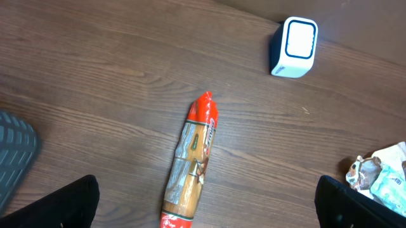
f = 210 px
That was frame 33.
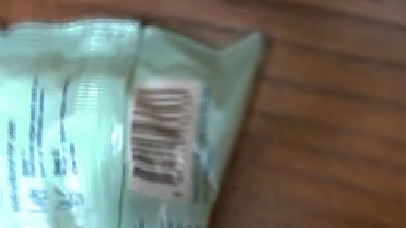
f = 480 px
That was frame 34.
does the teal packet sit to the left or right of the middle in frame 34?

Left.

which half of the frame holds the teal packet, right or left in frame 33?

Right.

